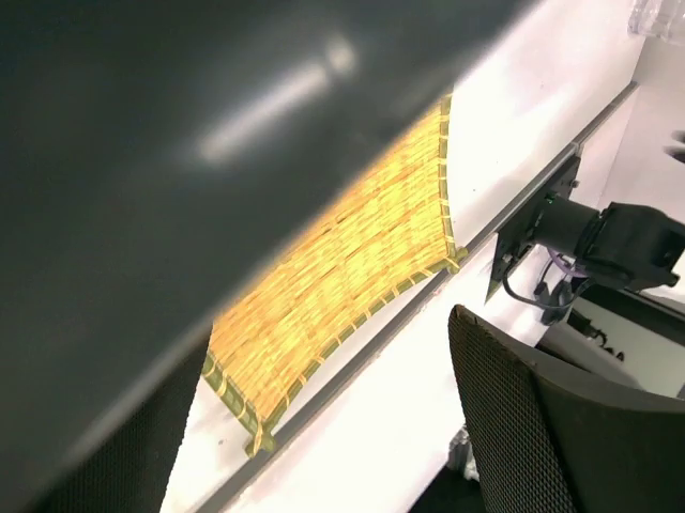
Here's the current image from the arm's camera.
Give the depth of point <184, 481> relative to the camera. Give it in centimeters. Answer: 25.9 cm
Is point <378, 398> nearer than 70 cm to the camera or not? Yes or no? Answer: yes
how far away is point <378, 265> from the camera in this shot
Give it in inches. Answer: 11.8 in
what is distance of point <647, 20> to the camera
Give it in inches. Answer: 18.2 in
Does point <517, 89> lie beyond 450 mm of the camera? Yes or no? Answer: no
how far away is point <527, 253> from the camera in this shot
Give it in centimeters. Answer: 57.8 cm
